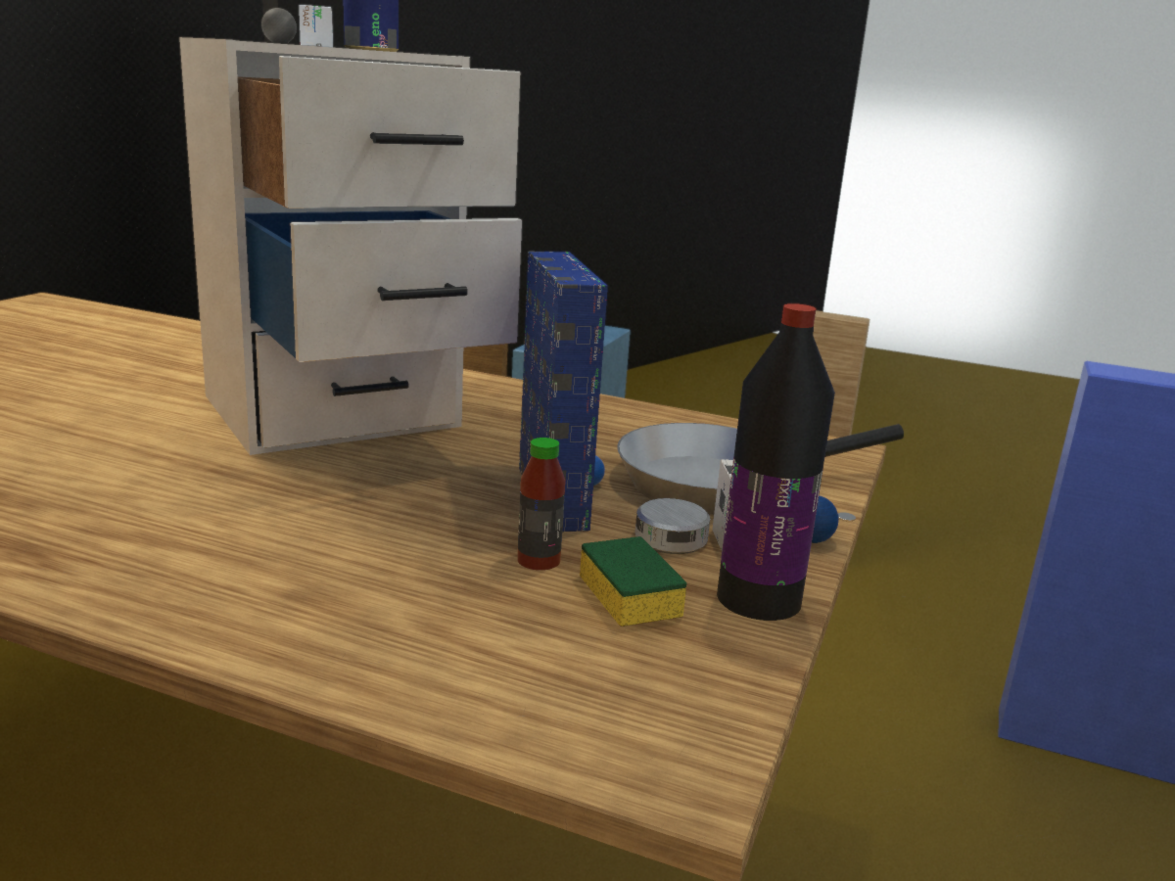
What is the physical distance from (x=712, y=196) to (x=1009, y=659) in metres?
2.984

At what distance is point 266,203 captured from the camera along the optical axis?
1.488m

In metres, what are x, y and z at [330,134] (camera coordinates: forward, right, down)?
(1.073, -0.277, -0.329)

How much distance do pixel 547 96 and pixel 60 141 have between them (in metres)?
1.854

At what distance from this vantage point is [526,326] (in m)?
1.263

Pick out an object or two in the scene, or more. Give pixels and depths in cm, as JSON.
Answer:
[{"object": "bottle", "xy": [541, 507], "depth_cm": 104.7}]

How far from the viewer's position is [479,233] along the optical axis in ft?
3.877

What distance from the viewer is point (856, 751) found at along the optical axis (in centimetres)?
214.1

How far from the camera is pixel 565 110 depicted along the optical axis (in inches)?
157.73

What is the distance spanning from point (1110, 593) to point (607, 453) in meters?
1.244

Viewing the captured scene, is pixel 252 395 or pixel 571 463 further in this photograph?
pixel 252 395

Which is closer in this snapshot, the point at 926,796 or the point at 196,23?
the point at 926,796

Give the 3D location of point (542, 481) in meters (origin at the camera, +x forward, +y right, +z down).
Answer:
(1.039, -0.046, 0.042)

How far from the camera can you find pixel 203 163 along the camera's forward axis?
1.334 meters

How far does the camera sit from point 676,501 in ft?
3.877

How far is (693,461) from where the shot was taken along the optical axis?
139.5 centimetres

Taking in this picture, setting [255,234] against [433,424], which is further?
[433,424]

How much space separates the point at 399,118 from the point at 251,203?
0.470 metres
